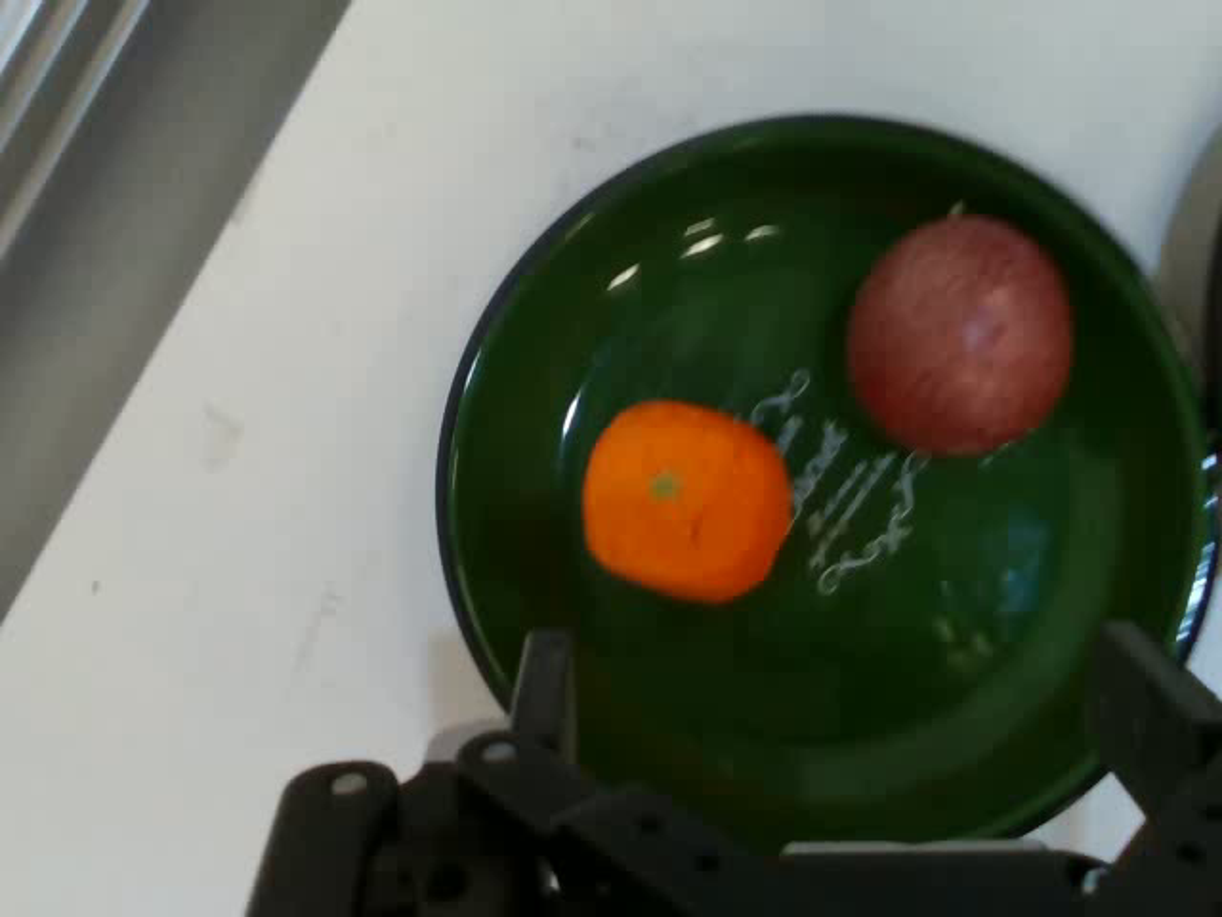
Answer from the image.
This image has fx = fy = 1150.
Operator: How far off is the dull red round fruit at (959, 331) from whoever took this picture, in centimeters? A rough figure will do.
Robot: About 30 centimeters.
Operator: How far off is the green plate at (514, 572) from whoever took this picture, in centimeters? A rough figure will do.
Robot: About 37 centimeters.
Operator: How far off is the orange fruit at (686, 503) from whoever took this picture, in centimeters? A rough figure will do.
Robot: About 32 centimeters.
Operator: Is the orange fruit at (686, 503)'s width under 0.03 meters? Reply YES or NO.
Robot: NO
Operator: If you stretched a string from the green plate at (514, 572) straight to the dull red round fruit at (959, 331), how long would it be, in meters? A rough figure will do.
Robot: I'd say 0.15 meters.
